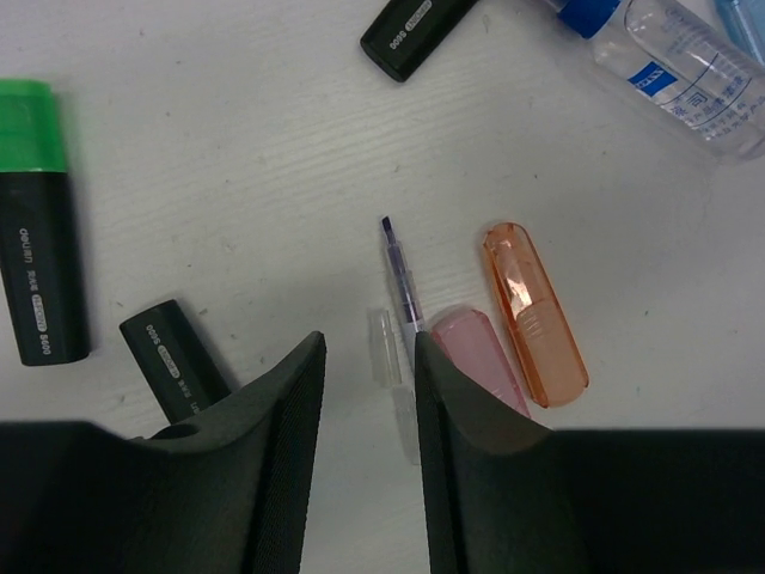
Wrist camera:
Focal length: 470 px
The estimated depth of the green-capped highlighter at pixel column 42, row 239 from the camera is 0.170 m.
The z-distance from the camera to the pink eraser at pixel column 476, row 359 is 0.198 m.
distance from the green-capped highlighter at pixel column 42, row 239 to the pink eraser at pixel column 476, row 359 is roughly 0.174 m
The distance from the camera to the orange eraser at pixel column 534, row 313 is 0.200 m.
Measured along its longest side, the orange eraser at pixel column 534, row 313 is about 0.087 m.
